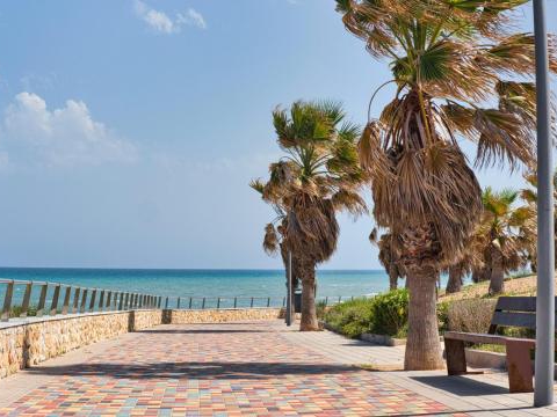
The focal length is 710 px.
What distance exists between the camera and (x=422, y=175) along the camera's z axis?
11.2m

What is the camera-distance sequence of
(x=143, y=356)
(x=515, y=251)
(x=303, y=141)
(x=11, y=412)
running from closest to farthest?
(x=11, y=412), (x=143, y=356), (x=303, y=141), (x=515, y=251)

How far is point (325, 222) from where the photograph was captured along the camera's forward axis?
25170 mm

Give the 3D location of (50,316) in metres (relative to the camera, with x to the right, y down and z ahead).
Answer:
(-4.43, 2.11, 13.78)

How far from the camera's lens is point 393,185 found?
37.6ft

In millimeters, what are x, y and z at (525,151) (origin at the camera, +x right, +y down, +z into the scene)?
(3820, -890, 10894)

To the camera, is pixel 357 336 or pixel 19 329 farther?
pixel 357 336

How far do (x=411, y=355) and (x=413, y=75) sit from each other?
470cm

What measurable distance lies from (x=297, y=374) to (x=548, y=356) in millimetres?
4552

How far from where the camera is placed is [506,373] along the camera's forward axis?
10.8 m

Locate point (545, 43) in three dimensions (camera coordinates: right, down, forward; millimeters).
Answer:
(2997, -1852, 7876)

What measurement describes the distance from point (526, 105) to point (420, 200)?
226 cm

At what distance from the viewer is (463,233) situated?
37.6 feet

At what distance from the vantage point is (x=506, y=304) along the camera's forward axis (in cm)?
1042

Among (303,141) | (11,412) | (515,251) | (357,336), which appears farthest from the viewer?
(515,251)

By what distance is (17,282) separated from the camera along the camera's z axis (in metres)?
11.6

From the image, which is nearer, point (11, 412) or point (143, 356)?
point (11, 412)

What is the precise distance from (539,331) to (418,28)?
5874 millimetres

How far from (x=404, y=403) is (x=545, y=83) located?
4.00 m

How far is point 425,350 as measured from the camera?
11.7m

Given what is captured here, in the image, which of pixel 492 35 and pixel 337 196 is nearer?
pixel 492 35

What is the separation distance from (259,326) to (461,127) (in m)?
20.8

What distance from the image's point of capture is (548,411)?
737cm
